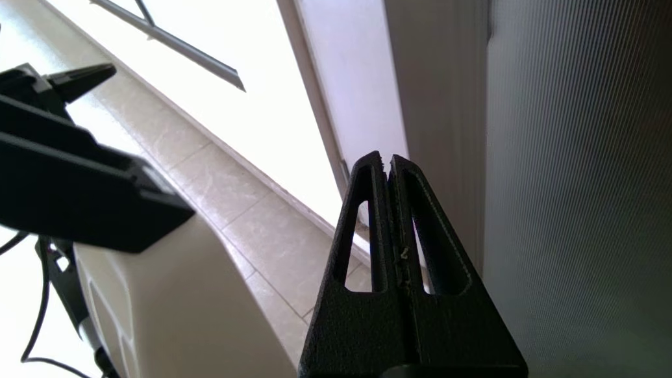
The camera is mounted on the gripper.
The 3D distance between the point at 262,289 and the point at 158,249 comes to 1.37 m.
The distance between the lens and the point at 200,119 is 2.27 m.
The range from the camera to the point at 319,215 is 1.63 m.
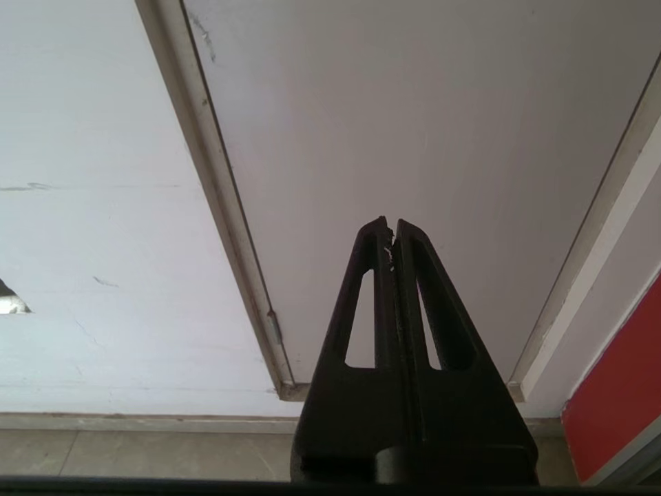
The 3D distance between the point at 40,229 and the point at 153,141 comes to 0.27 m.
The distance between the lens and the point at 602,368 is 0.81 m.
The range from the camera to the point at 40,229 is 0.68 m.
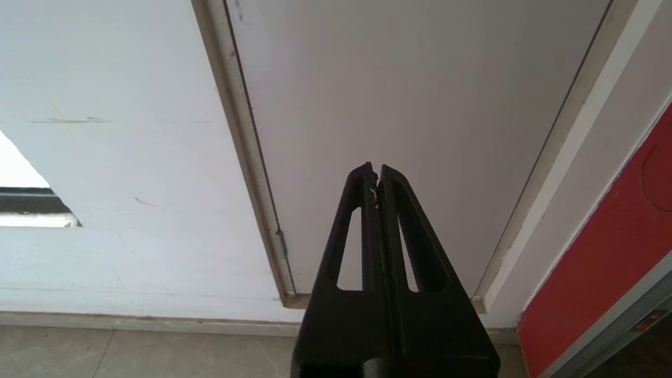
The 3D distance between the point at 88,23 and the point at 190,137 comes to 0.21 m.
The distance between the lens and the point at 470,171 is 0.70 m.
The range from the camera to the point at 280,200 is 0.80 m.
